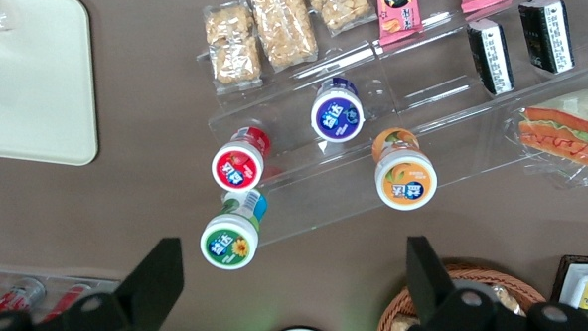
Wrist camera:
**Question:** Is the gripper going to be short of the display rack located at (437, 103) even after moving 20 centimetres in the direction it points?
**Answer:** yes

**Question:** Is the gripper going to be short of the green gum located at (230, 241) even after moving 10 centimetres in the direction it points?
**Answer:** yes

**Question:** Where does the green gum located at (230, 241) sit laterally compared with the fingertips? No need to be exact. Say it as you would aloud.
**Answer:** left: eight centimetres

**Question:** Gripper frame: the green gum located at (230, 241)'s up/down offset from the tool axis? No need to be exact. Say it as you would aloud.
**Answer:** down: ten centimetres

**Question:** Which direction, left or right, aligns the end effector with the display rack located at (437, 103)?
**Answer:** right

